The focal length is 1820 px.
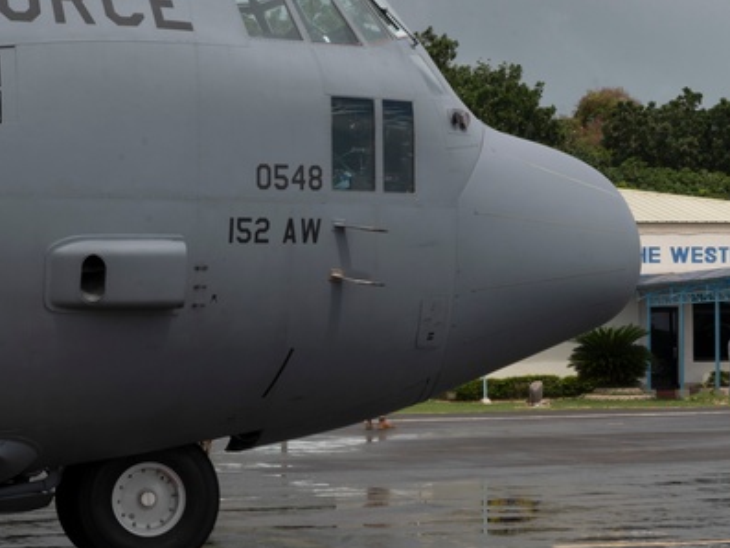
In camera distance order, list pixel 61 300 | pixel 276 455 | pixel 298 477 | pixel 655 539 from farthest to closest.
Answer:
1. pixel 276 455
2. pixel 298 477
3. pixel 655 539
4. pixel 61 300

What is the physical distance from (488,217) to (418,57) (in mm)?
1336

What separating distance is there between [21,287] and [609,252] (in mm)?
4576

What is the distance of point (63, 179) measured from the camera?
12.0m

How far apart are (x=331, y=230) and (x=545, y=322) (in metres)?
2.00

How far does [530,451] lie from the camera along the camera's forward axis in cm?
2673

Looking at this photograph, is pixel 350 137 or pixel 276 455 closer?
pixel 350 137

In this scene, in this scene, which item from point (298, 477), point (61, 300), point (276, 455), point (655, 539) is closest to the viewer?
point (61, 300)

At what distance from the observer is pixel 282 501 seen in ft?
65.2

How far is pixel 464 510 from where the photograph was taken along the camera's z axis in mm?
18286

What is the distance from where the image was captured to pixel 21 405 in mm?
12168

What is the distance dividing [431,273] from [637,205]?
142 ft

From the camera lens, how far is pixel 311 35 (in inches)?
513

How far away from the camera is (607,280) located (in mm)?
13923

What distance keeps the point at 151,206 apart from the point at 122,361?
41.3 inches

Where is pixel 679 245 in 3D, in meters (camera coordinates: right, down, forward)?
(8.95, -0.81, 51.38)

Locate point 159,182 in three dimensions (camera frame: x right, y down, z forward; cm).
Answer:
(-137, -61, 1226)

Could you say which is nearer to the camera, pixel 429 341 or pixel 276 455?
pixel 429 341

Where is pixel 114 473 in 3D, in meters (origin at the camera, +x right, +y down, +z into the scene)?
(-1.82, 1.46, 13.56)

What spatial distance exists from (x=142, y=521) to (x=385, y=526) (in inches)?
150

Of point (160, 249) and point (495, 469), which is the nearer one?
point (160, 249)

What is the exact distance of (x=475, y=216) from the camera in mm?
13345

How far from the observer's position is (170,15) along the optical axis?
1246 cm
